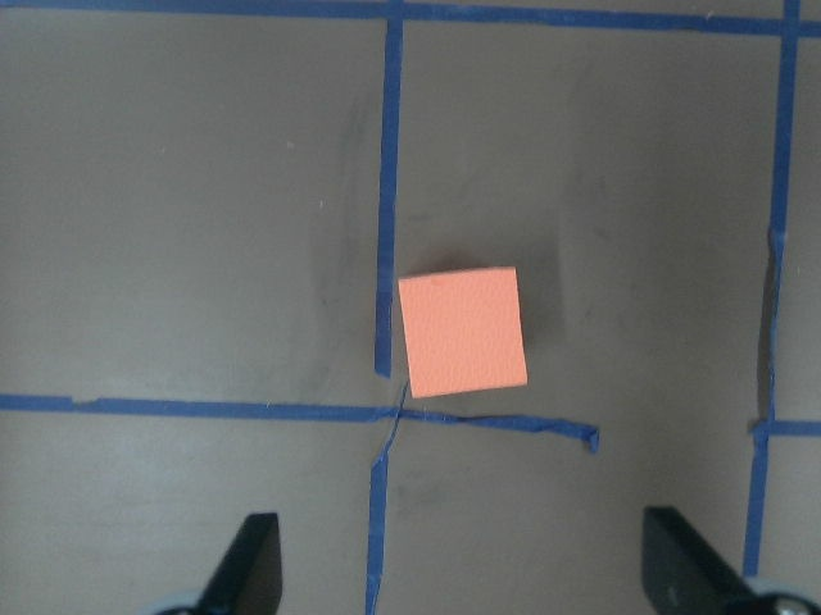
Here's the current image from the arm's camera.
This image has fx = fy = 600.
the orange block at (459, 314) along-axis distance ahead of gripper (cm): 14.2
